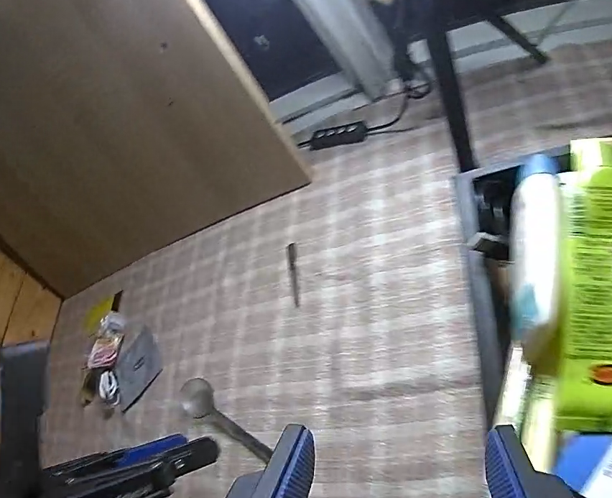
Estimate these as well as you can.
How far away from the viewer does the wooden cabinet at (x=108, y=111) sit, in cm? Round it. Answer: I'd say 42 centimetres.
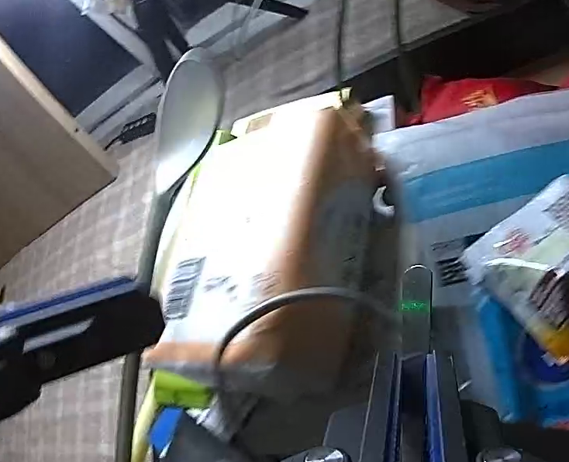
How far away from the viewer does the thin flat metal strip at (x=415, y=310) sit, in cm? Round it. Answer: I'd say 13 centimetres.
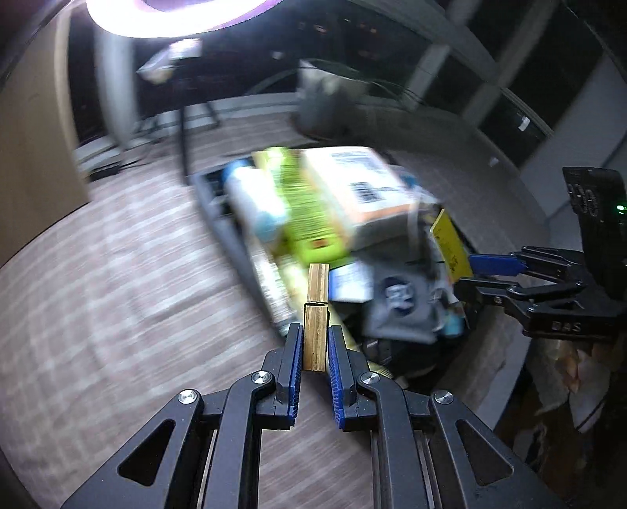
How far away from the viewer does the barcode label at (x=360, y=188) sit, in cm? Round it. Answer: I'd say 21 centimetres.
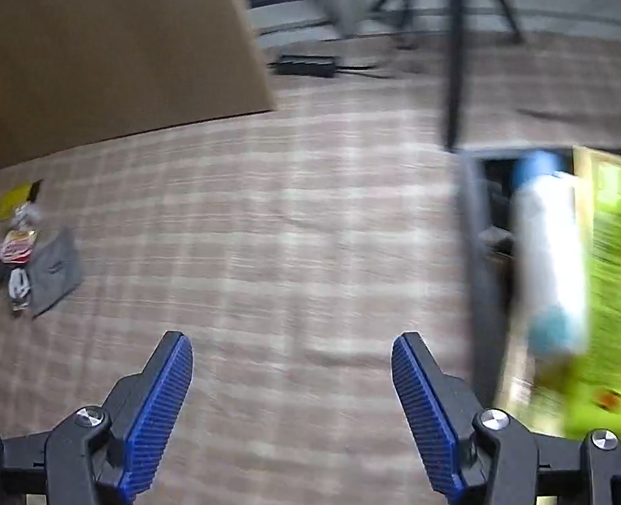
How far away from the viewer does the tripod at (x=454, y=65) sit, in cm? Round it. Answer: I'd say 25 centimetres.
